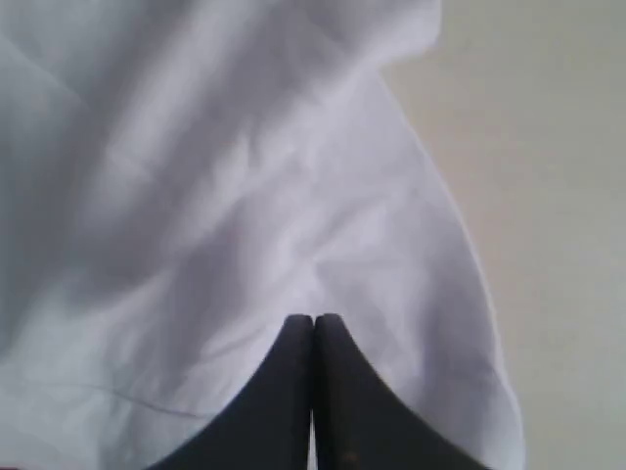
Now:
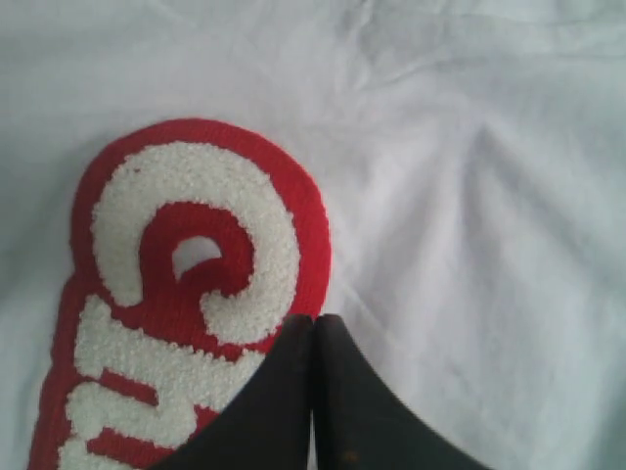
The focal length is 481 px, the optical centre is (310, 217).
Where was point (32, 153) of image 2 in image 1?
out of view
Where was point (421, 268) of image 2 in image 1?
out of view
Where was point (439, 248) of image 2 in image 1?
out of view
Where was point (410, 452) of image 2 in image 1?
on the gripper
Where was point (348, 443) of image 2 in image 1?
on the gripper
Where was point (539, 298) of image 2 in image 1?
out of view
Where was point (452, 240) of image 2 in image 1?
out of view
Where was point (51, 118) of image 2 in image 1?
out of view
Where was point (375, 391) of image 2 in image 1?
on the gripper
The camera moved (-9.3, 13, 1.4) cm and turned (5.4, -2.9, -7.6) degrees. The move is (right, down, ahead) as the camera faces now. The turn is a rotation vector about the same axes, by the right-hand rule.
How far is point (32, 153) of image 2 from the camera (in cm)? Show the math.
Same point in image 1: out of view, so can't triangulate
Estimated depth ≈ 16.6 cm
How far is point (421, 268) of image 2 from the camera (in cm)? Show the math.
Same point in image 1: out of view, so can't triangulate
Estimated depth ≈ 14.8 cm
